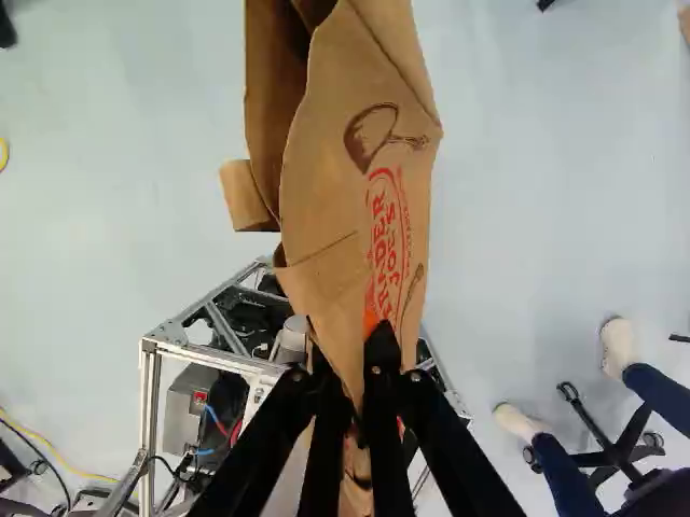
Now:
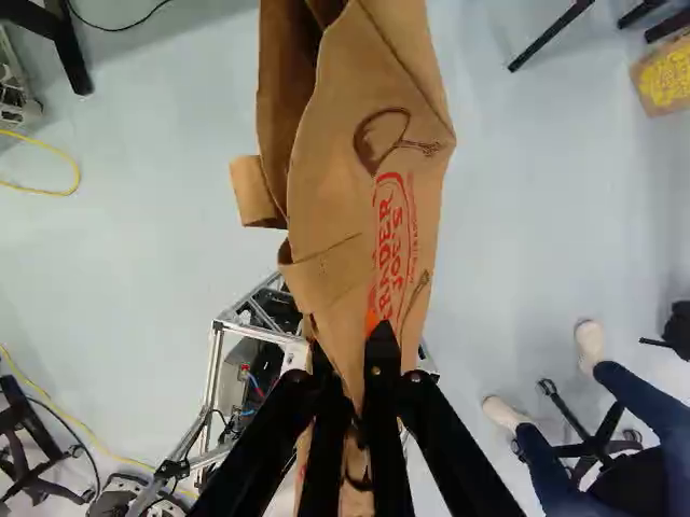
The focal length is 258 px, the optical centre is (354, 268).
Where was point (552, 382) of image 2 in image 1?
[573, 387]
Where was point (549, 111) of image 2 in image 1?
[584, 64]
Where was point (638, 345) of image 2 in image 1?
[669, 343]
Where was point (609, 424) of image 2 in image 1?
[634, 431]
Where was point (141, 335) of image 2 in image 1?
[95, 342]
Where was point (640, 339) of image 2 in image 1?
[671, 336]
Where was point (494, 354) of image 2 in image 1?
[508, 357]
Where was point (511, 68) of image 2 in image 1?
[541, 5]
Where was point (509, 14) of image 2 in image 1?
out of view
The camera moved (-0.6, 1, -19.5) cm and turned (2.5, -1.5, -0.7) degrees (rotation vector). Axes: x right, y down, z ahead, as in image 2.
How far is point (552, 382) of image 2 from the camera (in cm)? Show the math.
Match in image 1: (573, 387)
Lens distortion: small
Corrected for the turn = (573, 387) rotated by (-2.5, 1.5, 0.7) degrees = (588, 407)
Disparity in x = 588 - 552 = 36 px
Pixels from centre = 588 - 354 = 234 px
Depth = (focal length * move right - pixels from centre * move ahead) / disparity = (258 * (-0.6) - 234 * (-19.5)) / 36 = (-154.8 - (-4563)) / 36 = 4408.2 / 36 = 122.4 cm
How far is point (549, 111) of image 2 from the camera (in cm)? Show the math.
Match in image 1: (584, 64)
Lens distortion: too large to triangulate
Depth by eye: about 96.1 cm
